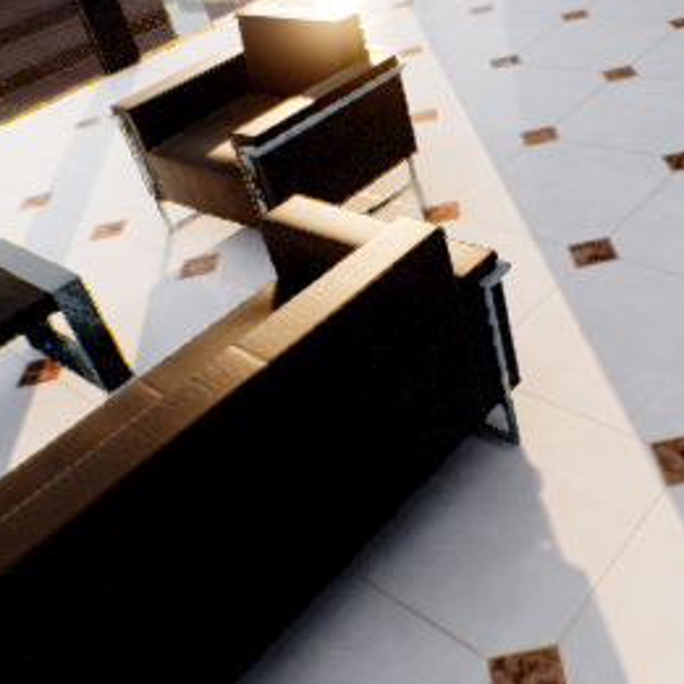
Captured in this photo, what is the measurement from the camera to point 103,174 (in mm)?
4809

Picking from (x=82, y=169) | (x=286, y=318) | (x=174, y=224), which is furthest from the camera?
(x=82, y=169)

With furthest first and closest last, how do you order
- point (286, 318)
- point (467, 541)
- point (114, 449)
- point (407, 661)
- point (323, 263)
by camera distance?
point (323, 263), point (467, 541), point (407, 661), point (286, 318), point (114, 449)

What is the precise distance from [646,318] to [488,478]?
0.81 m

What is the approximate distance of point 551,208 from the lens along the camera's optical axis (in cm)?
333

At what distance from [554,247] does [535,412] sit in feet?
2.91

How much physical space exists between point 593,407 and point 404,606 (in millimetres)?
805

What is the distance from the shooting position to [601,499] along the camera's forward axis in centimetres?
216

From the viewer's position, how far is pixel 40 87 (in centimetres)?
6288

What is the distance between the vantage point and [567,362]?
2597 millimetres

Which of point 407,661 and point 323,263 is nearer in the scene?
point 407,661

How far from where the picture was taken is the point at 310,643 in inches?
82.8

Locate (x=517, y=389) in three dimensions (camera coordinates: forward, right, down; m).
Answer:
(2.57, 0.56, 0.14)

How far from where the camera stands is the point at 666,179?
3271 millimetres

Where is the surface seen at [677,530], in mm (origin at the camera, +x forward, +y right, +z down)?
(2021, 840, 465)

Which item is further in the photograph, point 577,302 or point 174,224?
point 174,224

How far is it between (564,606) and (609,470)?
0.43 m

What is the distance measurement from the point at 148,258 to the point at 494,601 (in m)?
2.44

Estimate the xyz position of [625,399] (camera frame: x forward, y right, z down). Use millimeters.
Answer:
(2405, 847, 167)

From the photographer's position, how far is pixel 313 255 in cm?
242

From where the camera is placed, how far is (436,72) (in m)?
4.83

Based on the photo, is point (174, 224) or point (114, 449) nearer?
point (114, 449)

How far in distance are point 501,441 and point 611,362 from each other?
1.48 ft
